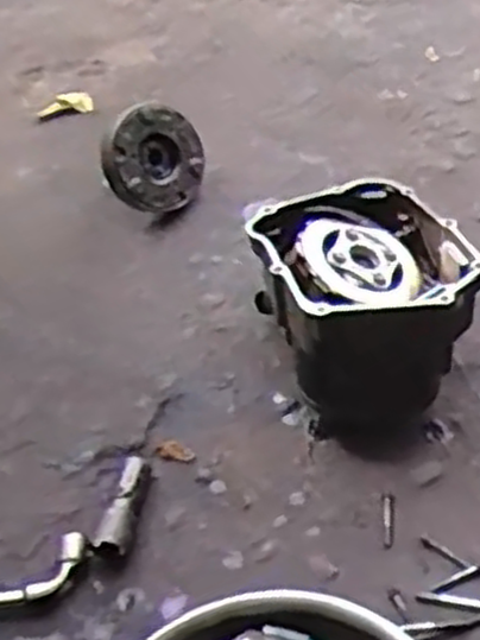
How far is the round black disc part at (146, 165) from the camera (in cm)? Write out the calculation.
Endpoints: (155, 101), (155, 214)
Actual size ≈ 11.3 cm
Size in pixels = 214 - 101 = 113 px
Focal length ≈ 910 px
Distance from the camera = focal length · actual size / size in pixels = 910 · 11.3 / 113 = 91.0 cm
